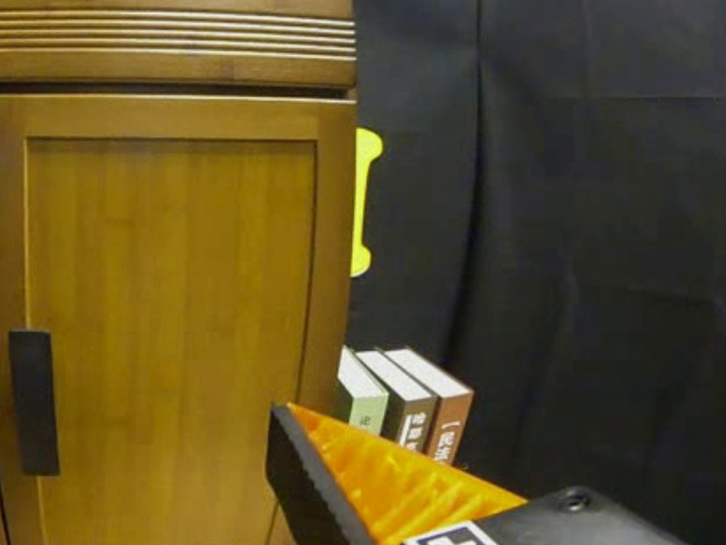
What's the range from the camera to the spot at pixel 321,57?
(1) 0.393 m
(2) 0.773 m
1

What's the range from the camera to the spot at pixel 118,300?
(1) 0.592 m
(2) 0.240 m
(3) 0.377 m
3

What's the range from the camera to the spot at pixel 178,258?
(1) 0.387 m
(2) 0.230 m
1

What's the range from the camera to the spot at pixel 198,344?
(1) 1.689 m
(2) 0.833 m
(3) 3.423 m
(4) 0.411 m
4

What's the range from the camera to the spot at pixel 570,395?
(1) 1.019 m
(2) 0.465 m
1

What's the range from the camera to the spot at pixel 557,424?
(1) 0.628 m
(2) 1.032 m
2

